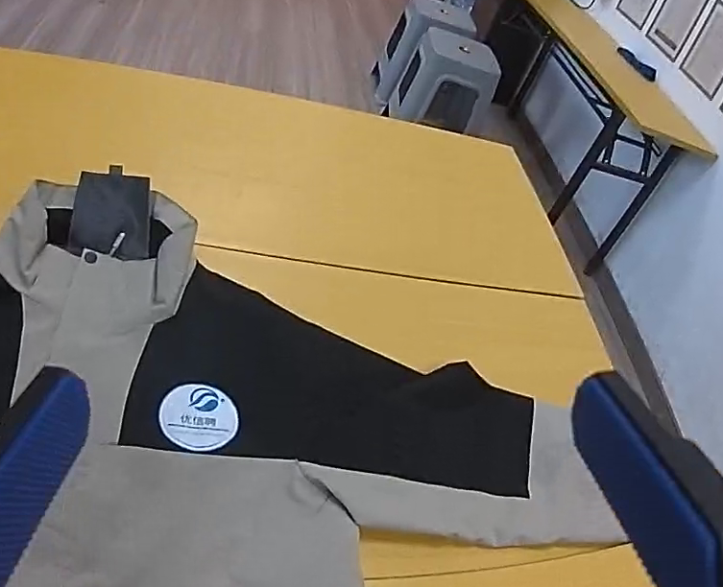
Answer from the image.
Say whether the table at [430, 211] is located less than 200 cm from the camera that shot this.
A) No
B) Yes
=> B
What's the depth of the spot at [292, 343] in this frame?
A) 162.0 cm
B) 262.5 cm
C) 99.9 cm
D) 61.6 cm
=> D
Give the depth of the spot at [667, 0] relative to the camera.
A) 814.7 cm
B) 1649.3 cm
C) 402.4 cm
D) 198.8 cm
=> D
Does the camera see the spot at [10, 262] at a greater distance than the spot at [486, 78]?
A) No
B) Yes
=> A
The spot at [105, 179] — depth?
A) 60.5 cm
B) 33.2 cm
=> A
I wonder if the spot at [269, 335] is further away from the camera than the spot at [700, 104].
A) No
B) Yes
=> A
